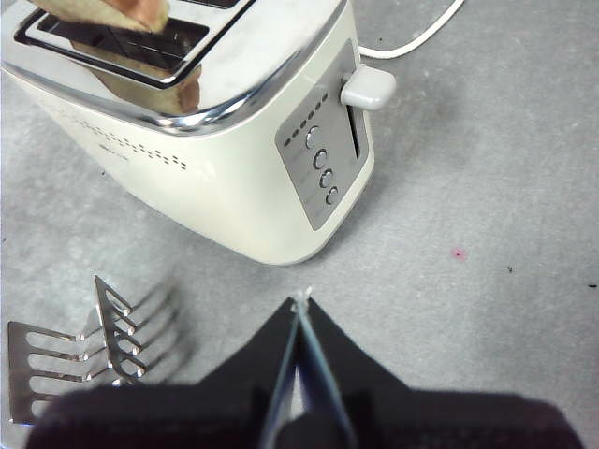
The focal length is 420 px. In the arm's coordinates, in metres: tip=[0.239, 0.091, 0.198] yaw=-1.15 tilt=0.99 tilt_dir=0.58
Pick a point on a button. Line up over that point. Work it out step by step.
Button: at (321, 156)
Going straight down, the gripper lands at: (366, 416)
Offset right in the image ~ -0.008 m
Offset up in the image ~ 0.136 m
Image right, in the arm's axes = (cos(yaw), sin(yaw)) = (cos(-1.15), sin(-1.15)) = (0.408, -0.913)
Image up, in the arm's axes = (-sin(yaw), cos(yaw)) = (0.913, 0.408)
Move = offset right * image right + offset up * image up = -0.008 * (0.408, -0.913) + 0.136 * (0.913, 0.408) = (0.121, 0.063) m
Target = tip + move = (0.239, 0.091) + (0.121, 0.063) = (0.360, 0.154) m
Length of the move = sqrt(0.121**2 + 0.063**2) = 0.136 m
Lined up before moving (within 0.02 m)? 0.136 >= 0.02, so no
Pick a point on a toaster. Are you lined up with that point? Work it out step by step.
Toaster: at (227, 117)
Going straight down, the gripper lands at: (366, 416)
Offset right in the image ~ -0.043 m
Offset up in the image ~ 0.106 m
Image right, in the arm's axes = (cos(yaw), sin(yaw)) = (cos(-1.15), sin(-1.15)) = (0.408, -0.913)
Image up, in the arm's axes = (-sin(yaw), cos(yaw)) = (0.913, 0.408)
Move = offset right * image right + offset up * image up = -0.043 * (0.408, -0.913) + 0.106 * (0.913, 0.408) = (0.079, 0.083) m
Target = tip + move = (0.239, 0.091) + (0.079, 0.083) = (0.318, 0.174) m
Length of the move = sqrt(0.079**2 + 0.083**2) = 0.115 m
Lined up (within 0.02 m)? 0.115 >= 0.02, so no
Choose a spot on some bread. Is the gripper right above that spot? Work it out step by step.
Bread: at (132, 14)
Going straight down, the gripper lands at: (366, 416)
Offset right in the image ~ -0.078 m
Offset up in the image ~ 0.139 m
Image right, in the arm's axes = (cos(yaw), sin(yaw)) = (cos(-1.15), sin(-1.15)) = (0.408, -0.913)
Image up, in the arm's axes = (-sin(yaw), cos(yaw)) = (0.913, 0.408)
Move = offset right * image right + offset up * image up = -0.078 * (0.408, -0.913) + 0.139 * (0.913, 0.408) = (0.095, 0.128) m
Target = tip + move = (0.239, 0.091) + (0.095, 0.128) = (0.334, 0.219) m
Length of the move = sqrt(0.095**2 + 0.128**2) = 0.159 m
Lined up (within 0.02 m)? 0.159 >= 0.02, so no
